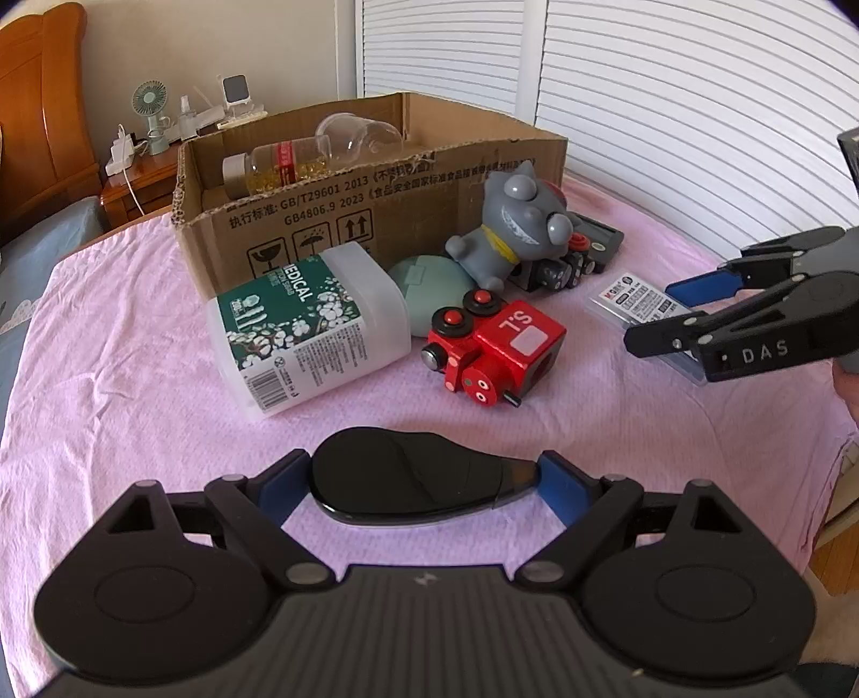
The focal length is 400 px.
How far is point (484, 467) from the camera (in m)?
0.145
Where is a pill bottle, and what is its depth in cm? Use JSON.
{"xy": [274, 163], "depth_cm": 27.7}
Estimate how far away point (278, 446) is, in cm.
16.2
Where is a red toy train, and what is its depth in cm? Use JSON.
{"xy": [494, 346], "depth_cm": 16.7}
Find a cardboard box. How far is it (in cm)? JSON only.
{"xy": [375, 198], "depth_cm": 19.6}
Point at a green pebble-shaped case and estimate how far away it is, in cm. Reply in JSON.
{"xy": [429, 284], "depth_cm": 20.5}
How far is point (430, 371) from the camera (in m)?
0.193
